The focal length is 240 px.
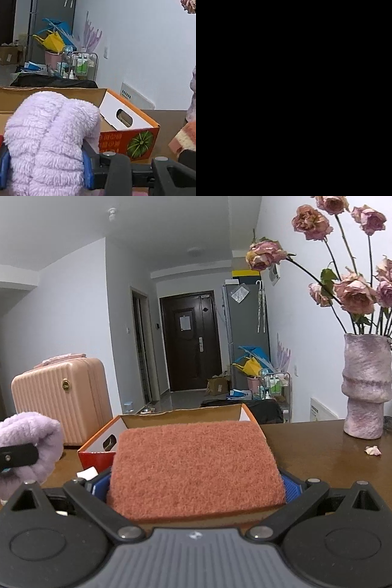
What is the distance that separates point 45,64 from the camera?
115.51 inches

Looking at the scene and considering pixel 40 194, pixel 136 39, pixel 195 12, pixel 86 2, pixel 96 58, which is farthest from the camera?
pixel 86 2

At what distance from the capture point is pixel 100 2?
2.092 m

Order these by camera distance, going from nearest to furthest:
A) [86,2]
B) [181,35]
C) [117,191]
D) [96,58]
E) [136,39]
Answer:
[117,191], [181,35], [136,39], [96,58], [86,2]

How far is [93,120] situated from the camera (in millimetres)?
145

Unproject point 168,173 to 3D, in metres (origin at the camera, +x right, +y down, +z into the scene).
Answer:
(0.030, 0.030, 0.092)

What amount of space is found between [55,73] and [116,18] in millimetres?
1067

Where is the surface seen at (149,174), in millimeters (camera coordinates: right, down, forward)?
(24, 34, 103)

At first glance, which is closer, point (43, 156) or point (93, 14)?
point (43, 156)

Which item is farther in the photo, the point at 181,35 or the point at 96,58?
the point at 96,58

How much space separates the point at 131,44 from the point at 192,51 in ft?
1.961

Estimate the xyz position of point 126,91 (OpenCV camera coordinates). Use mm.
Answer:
(191, -42, 1583)

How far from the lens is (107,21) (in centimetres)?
193.6

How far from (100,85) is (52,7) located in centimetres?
139.2

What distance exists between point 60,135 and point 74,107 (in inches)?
1.02

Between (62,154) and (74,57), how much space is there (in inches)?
76.63

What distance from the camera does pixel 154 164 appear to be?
10.1 centimetres

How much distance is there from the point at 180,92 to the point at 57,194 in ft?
3.559

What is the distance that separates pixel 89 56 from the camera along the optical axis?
6.831 feet

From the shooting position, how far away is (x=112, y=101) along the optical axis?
0.594 metres

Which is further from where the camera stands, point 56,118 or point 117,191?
point 56,118

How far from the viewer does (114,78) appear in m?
1.787

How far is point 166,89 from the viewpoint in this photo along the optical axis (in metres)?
1.211
